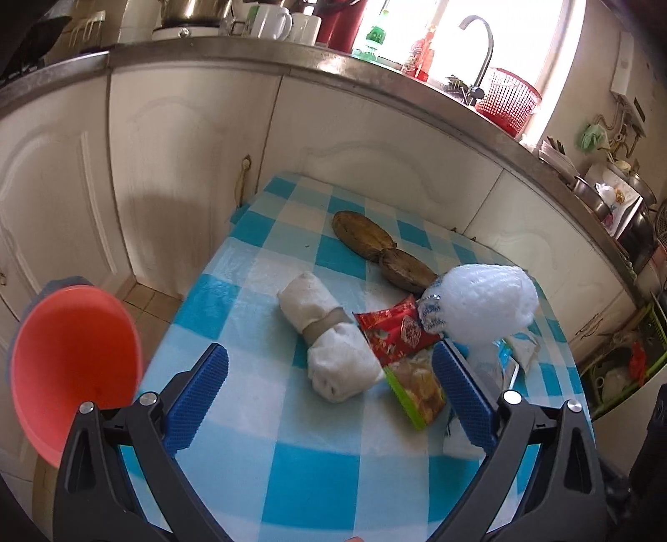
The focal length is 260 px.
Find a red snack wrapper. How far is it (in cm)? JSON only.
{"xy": [394, 334], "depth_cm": 20.4}
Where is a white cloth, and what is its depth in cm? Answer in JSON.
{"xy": [344, 367], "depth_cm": 15.2}
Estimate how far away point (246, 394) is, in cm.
14.8
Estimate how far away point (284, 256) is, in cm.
25.5
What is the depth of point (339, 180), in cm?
42.2
